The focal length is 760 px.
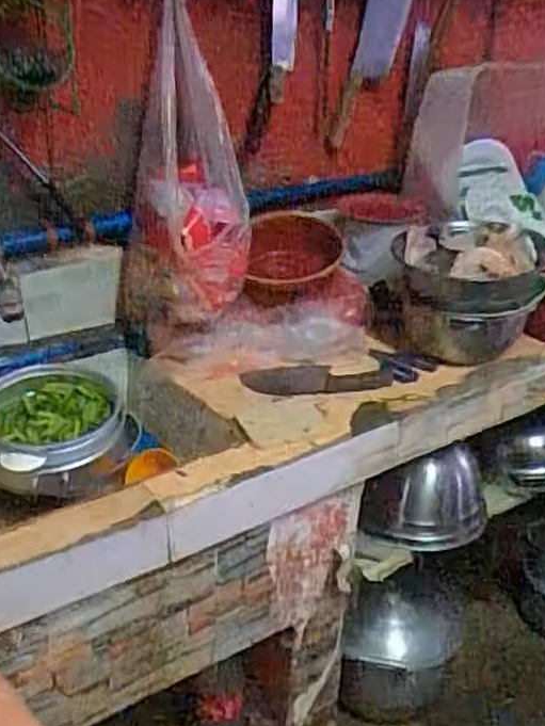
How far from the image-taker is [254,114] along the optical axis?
1.44 m

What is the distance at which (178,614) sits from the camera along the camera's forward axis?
1.08 metres

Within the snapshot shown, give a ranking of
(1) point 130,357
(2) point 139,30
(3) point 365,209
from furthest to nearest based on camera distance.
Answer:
(3) point 365,209 → (1) point 130,357 → (2) point 139,30

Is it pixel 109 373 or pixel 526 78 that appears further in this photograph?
pixel 526 78

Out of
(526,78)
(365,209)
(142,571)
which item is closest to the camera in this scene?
(142,571)

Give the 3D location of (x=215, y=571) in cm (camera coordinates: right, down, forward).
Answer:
(-8.2, 30.2, 108.5)

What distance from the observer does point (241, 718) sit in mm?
1426

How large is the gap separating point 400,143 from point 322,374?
0.61 m

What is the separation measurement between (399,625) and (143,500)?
0.78m

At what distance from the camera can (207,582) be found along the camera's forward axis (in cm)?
108.5

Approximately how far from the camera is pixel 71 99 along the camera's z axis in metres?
1.19

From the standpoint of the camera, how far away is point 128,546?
957mm

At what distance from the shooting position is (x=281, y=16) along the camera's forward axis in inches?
62.24

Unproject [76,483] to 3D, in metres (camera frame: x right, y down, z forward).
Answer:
(-0.298, 0.183, 1.140)

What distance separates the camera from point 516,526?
1.92 m

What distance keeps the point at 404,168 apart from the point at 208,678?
1.06m

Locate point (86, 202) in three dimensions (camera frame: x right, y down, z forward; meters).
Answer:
(-0.307, -0.264, 1.265)

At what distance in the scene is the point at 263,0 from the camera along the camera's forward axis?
1257mm

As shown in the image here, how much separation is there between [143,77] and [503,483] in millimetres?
1030

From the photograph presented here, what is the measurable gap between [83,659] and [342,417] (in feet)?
1.72

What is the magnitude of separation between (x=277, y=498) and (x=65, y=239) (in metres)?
0.56

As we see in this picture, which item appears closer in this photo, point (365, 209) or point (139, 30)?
point (139, 30)

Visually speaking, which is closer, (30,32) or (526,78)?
(30,32)
